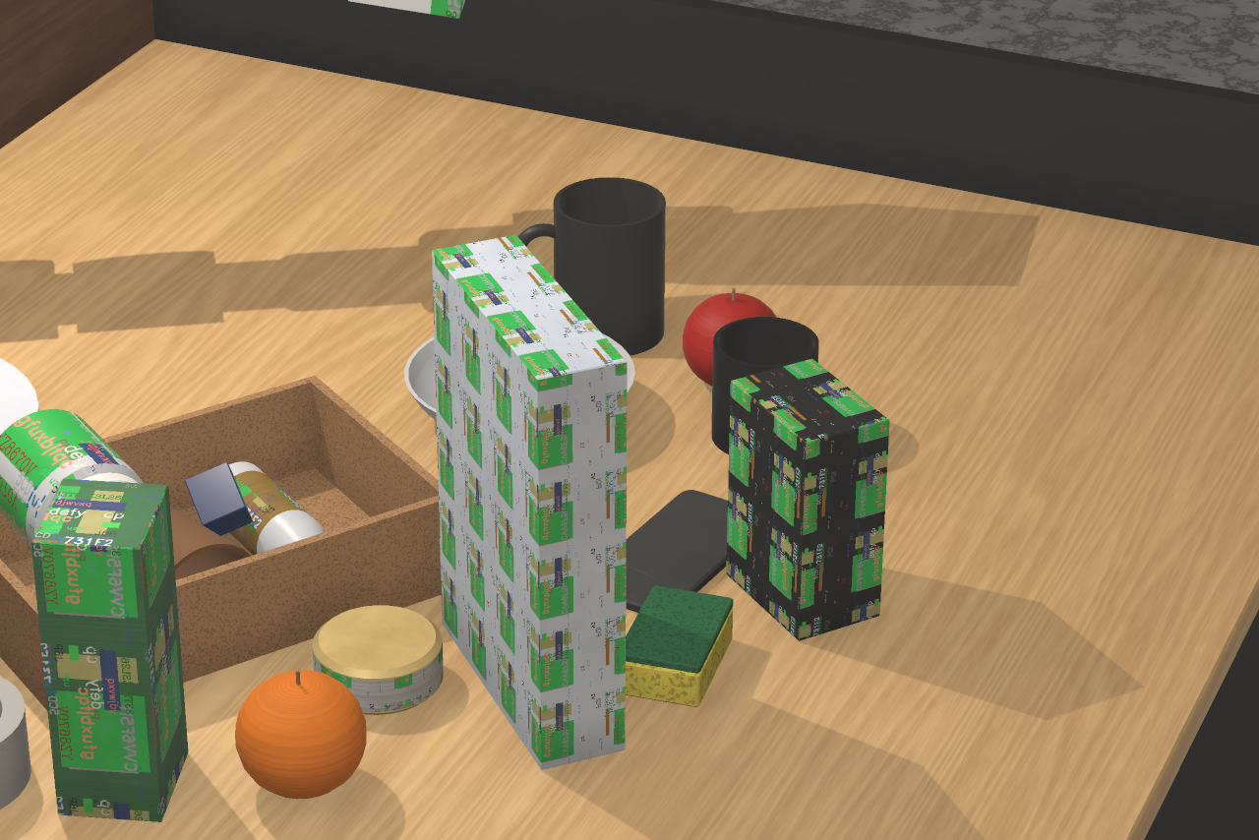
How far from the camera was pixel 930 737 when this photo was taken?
2155 millimetres

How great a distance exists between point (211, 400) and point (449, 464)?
0.41 meters

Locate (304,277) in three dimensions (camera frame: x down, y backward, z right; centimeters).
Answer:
(-11.5, -270.9, -26.3)

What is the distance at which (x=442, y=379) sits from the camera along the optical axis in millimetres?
2159

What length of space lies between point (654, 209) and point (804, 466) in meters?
0.47

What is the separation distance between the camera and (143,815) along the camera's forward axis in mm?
2070

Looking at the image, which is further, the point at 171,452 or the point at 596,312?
the point at 596,312

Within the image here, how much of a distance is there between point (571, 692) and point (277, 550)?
23.9 cm

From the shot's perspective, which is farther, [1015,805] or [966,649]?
[966,649]

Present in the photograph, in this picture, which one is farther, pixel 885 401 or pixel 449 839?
pixel 885 401

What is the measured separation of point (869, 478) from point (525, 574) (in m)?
0.27

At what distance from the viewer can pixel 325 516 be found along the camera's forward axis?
2.38 metres

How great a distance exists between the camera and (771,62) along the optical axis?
2.87 metres

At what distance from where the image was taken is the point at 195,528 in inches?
87.86

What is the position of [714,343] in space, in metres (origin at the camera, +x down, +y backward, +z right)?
(-0.056, -2.448, 0.062)

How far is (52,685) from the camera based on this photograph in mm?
2028

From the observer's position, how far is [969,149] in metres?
2.83

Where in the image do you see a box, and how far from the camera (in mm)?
(807, 498), 2196 mm
